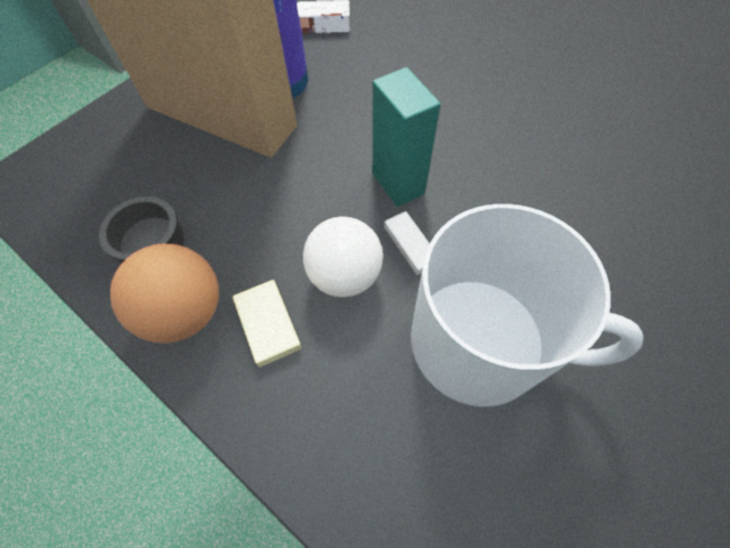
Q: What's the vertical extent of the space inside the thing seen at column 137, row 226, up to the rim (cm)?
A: roughly 1.9 cm
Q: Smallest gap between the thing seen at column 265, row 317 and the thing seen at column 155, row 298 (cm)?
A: roughly 1.1 cm
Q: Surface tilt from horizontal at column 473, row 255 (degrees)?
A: roughly 89 deg
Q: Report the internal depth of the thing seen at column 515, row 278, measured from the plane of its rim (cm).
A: roughly 9.3 cm
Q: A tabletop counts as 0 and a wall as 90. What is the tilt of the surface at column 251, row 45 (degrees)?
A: roughly 90 deg
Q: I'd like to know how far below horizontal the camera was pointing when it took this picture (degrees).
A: roughly 62 deg
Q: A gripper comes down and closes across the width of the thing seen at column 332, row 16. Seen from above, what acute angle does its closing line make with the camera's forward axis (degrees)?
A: roughly 2 deg
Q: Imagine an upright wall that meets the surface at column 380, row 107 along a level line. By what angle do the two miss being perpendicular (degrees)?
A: roughly 90 deg
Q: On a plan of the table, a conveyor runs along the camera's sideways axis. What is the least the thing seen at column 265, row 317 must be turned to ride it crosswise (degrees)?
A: roughly 24 deg
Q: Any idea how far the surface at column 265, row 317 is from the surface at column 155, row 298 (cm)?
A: roughly 7.5 cm
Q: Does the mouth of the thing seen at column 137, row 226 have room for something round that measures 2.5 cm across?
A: yep
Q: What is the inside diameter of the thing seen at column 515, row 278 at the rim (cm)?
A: roughly 9.2 cm
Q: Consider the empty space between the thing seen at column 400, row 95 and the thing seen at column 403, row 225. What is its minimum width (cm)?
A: roughly 1.2 cm
